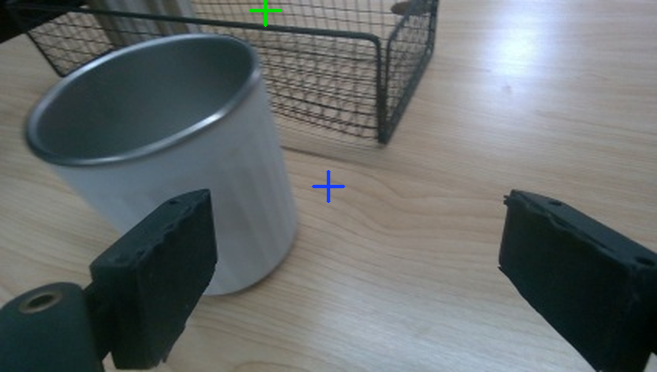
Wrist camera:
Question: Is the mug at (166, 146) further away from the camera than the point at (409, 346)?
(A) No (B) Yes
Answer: (A) No

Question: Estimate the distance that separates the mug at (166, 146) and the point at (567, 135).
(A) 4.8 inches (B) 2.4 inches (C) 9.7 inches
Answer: (C) 9.7 inches

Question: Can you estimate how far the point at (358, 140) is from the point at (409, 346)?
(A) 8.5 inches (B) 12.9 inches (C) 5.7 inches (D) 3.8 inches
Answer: (C) 5.7 inches

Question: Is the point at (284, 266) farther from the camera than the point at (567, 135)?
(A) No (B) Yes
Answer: (A) No

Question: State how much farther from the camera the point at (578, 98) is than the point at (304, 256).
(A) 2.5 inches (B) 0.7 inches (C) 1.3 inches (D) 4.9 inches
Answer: (A) 2.5 inches

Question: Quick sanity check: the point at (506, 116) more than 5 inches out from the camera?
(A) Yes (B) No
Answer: (A) Yes

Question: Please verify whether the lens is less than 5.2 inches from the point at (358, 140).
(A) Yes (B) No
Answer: (B) No

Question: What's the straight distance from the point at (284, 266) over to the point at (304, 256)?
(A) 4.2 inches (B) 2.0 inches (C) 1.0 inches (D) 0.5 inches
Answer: (D) 0.5 inches

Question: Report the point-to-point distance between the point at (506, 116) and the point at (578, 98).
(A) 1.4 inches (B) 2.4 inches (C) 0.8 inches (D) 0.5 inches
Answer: (B) 2.4 inches

